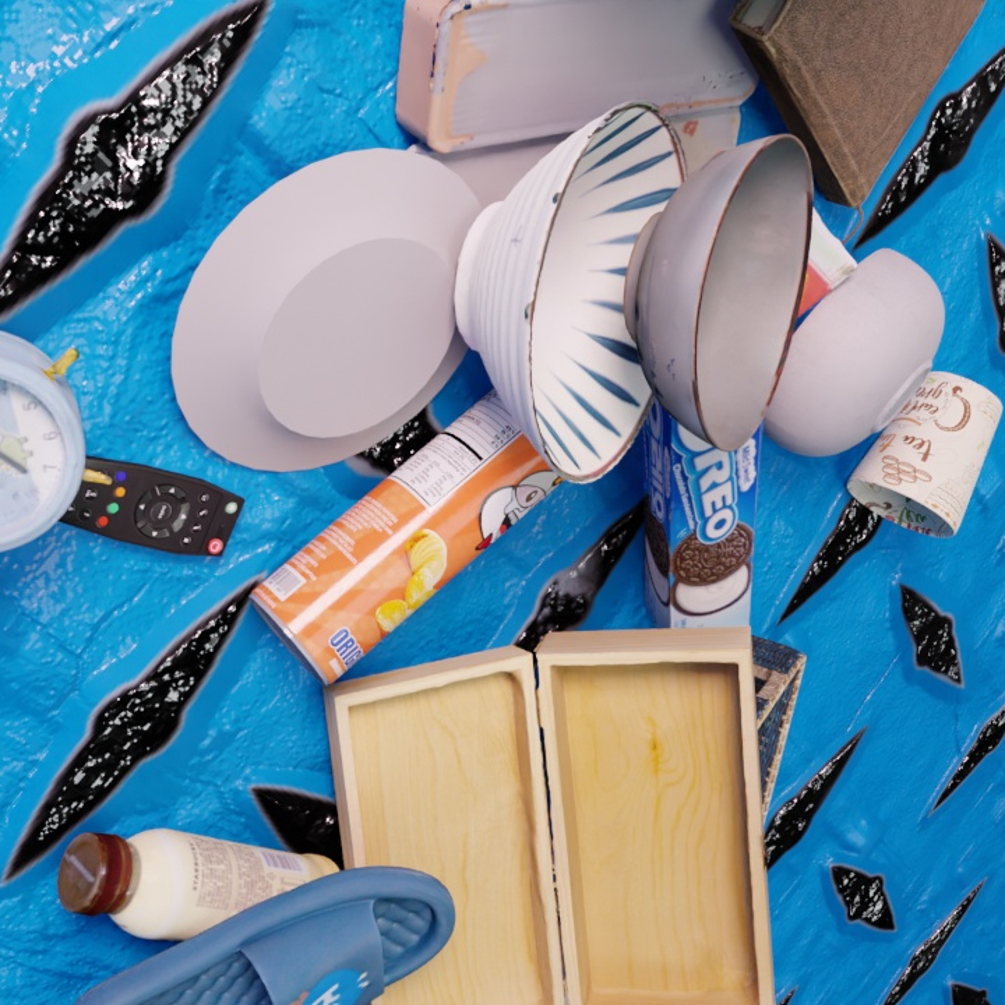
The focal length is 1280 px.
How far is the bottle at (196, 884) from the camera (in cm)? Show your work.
Edges: (58, 868), (338, 868)
Real size across the line of sight ≈ 15.1 cm
Apparent size = 338 − 58 = 280 px
Distance from the camera = focal length × real size / apparent size = 1280 × 15.1 / 280 = 69.0 cm
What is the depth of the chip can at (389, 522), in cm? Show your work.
Edges: (287, 641), (527, 439)
Real size across the line of sight ≈ 16.6 cm
Apparent size = √((527 − 287)² + (641 − 439)²) = 314 px
Distance from the camera = focal length × real size / apparent size = 1280 × 16.6 / 314 = 67.7 cm
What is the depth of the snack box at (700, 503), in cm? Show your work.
Edges: (661, 406), (661, 626)
Real size across the line of sight ≈ 13.1 cm
Apparent size = 626 − 406 = 220 px
Distance from the camera = focal length × real size / apparent size = 1280 × 13.1 / 220 = 76.2 cm
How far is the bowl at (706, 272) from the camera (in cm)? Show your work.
Edges: (778, 134), (716, 448)
Real size across the line of sight ≈ 15.1 cm
Apparent size = √((778 − 716)² + (448 − 134)²) = 320 px
Distance from the camera = focal length × real size / apparent size = 1280 × 15.1 / 320 = 60.4 cm
